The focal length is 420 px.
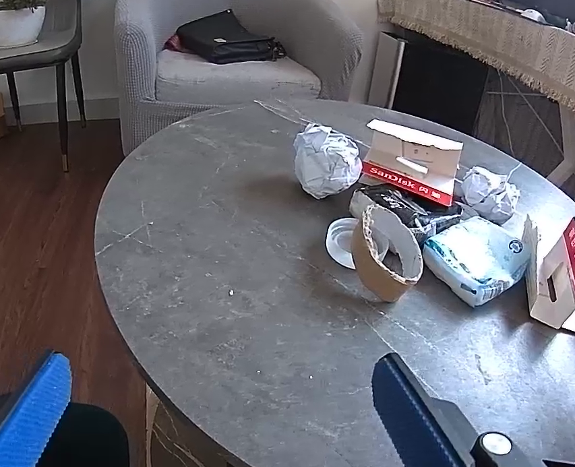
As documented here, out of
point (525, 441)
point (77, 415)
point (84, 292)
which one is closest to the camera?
point (525, 441)

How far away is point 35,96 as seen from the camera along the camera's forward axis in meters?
1.489

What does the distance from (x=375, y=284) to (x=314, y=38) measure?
1.158 metres

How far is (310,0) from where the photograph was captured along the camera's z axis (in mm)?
1215

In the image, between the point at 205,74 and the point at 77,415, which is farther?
the point at 205,74

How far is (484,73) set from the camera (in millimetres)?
1585

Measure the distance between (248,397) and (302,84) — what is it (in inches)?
43.32

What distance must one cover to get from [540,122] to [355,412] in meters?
1.641

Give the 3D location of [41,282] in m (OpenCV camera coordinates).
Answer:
(-0.581, 0.116, 0.856)

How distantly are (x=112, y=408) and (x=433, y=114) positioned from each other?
1.611 metres

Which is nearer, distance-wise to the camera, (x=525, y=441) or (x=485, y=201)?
(x=525, y=441)

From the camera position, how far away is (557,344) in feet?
0.732

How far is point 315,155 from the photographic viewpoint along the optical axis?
292 millimetres

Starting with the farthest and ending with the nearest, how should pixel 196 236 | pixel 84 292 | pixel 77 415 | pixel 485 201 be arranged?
1. pixel 84 292
2. pixel 77 415
3. pixel 485 201
4. pixel 196 236

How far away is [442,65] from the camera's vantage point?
153.0cm

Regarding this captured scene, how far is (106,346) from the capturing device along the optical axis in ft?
2.479

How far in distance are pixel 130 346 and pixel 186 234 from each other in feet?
0.305

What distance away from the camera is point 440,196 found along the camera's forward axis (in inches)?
11.70

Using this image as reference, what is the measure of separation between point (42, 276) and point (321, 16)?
3.561 ft

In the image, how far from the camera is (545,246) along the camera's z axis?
314mm

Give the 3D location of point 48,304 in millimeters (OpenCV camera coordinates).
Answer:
(-531, 161, 807)

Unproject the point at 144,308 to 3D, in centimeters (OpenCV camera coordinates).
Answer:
(-7.3, 3.9, 20.3)

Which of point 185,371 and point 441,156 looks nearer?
point 185,371
